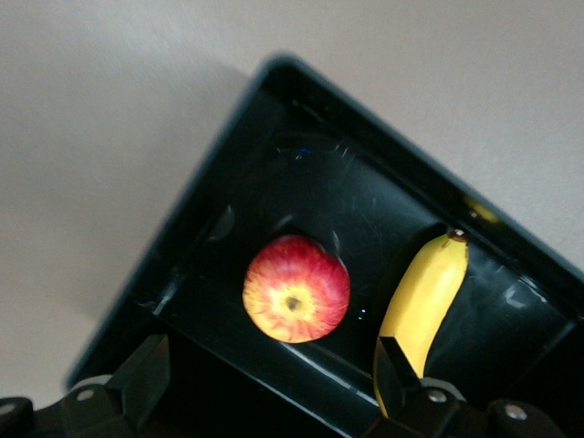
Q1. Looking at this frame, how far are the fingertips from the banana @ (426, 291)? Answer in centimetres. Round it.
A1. about 14 cm

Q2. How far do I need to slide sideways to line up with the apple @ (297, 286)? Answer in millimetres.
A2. 12 mm right

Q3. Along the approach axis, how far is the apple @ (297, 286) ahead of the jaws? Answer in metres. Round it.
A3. about 0.07 m

